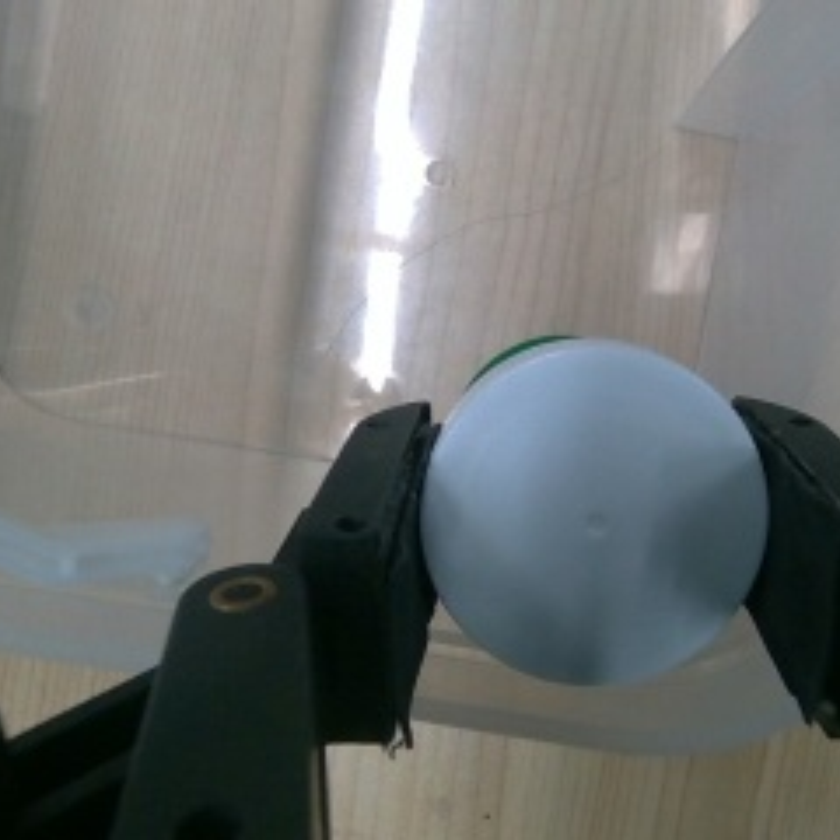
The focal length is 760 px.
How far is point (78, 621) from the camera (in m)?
0.187
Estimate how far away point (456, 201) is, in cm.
18.0
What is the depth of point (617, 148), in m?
0.178
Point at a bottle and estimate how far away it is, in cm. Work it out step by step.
Pixel: (586, 533)
Edge pixels: (421, 512), (768, 512)
Apparent size = 768 - 421 = 347 px
Actual size ≈ 4.0 cm
Distance from the camera = focal length * actual size / apparent size = 760 * 4.0 / 347 = 8.8 cm
